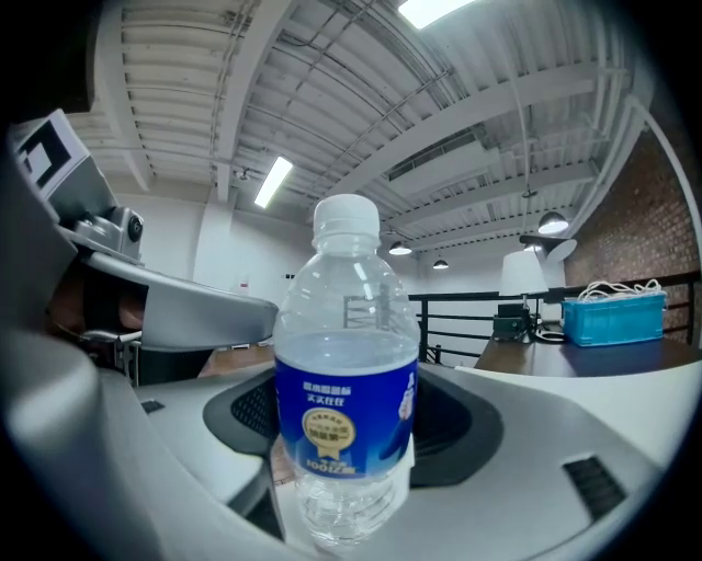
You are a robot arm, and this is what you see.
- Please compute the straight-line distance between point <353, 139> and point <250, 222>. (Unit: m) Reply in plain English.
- They're about 2.28m apart.
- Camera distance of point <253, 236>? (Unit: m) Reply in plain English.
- 2.78m, roughly.
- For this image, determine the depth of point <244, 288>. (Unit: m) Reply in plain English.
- Approximately 2.58m.
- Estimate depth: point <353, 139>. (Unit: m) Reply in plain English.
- About 1.70m.
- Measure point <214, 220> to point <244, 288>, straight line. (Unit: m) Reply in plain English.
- Close to 1.32m.
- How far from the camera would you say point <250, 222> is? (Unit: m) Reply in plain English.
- Looks like 2.74m.
